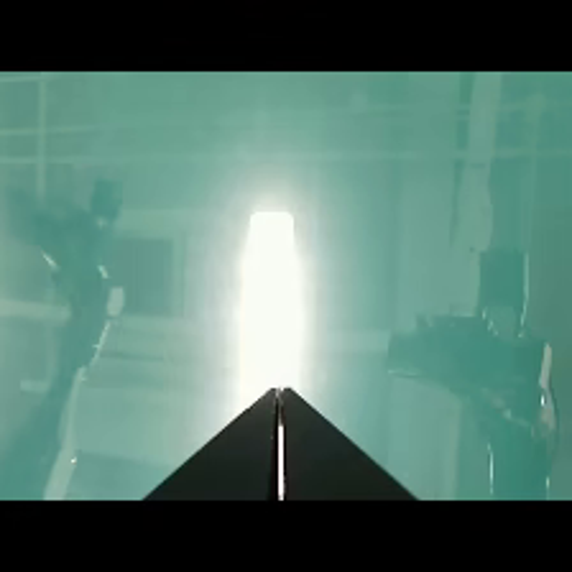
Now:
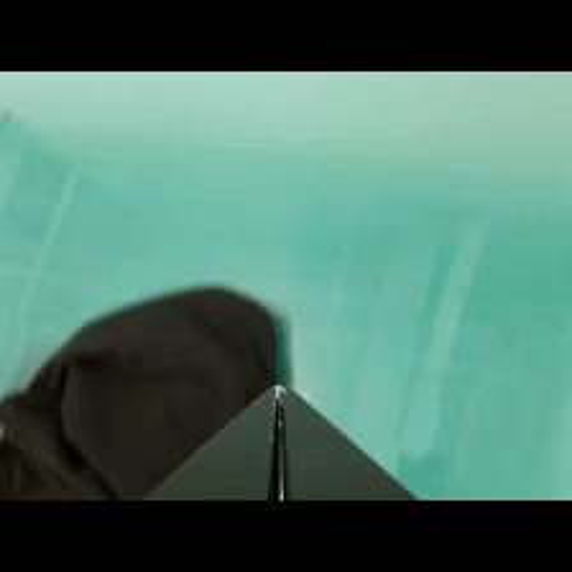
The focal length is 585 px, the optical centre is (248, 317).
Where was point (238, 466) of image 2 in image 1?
on the gripper
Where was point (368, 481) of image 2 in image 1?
on the gripper
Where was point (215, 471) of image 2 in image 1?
on the gripper
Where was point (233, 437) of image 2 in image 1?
on the gripper
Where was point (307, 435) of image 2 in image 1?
on the gripper
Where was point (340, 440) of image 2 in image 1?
on the gripper
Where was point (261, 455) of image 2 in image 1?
on the gripper
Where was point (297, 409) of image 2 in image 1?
on the gripper
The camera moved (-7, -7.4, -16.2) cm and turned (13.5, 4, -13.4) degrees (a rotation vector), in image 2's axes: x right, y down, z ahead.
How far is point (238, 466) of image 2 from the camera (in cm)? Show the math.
In image 1: it moves with the camera, so can't triangulate
Depth by eye ≈ 11.6 cm
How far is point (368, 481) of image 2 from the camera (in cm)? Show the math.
In image 1: it moves with the camera, so can't triangulate
Depth by eye ≈ 11.0 cm
